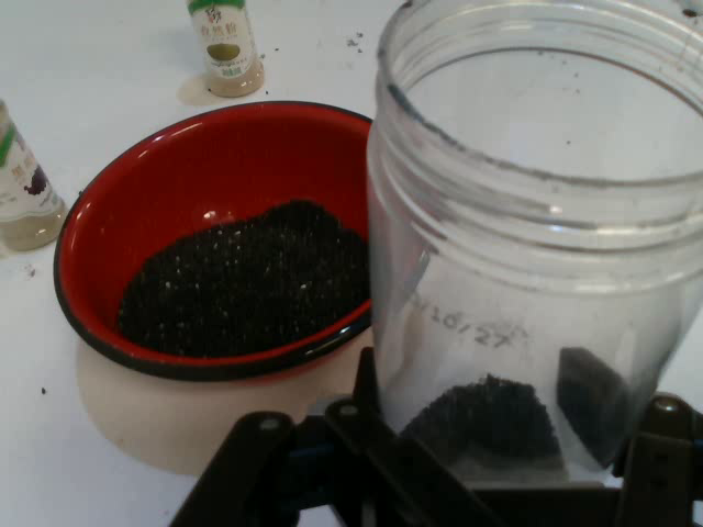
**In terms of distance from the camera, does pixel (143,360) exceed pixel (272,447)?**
Yes

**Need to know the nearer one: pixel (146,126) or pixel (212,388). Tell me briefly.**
Pixel (212,388), it seems.

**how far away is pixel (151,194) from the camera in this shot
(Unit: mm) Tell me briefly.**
Approximately 316 millimeters.

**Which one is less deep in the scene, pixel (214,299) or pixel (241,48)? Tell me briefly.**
Pixel (214,299), by the look of it.

